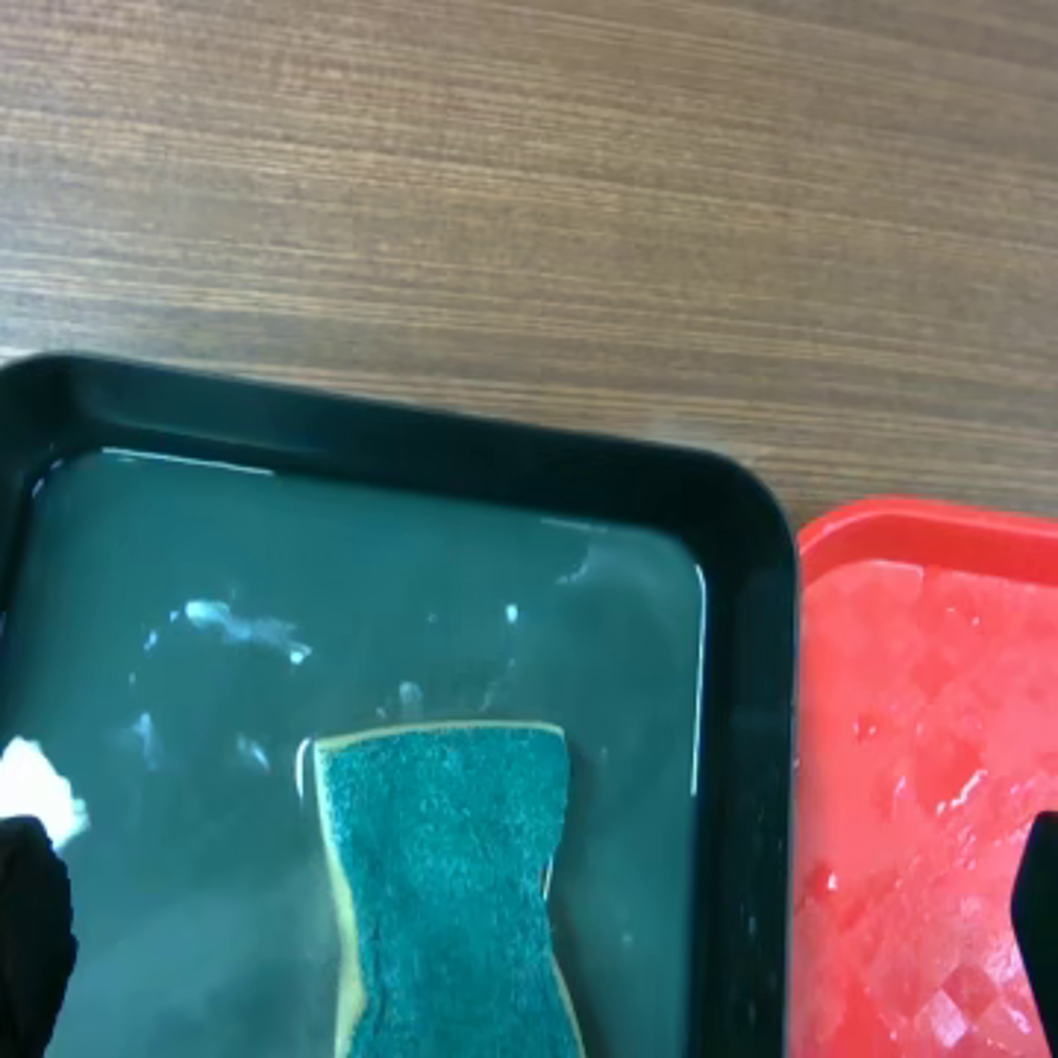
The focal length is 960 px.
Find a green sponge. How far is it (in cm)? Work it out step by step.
Location: (439, 792)
Edge pixels: (337, 900), (545, 888)
Size in pixels = √((545 - 337)² + (900 - 888)²) = 208 px
True size ≈ 4.3 cm
Depth = focal length · true size / size in pixels = 960 · 4.3 / 208 = 19.8 cm
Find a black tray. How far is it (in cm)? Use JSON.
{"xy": [60, 407], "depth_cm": 21.3}
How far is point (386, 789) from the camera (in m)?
0.199
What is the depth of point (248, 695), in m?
0.226
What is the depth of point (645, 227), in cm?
28.3
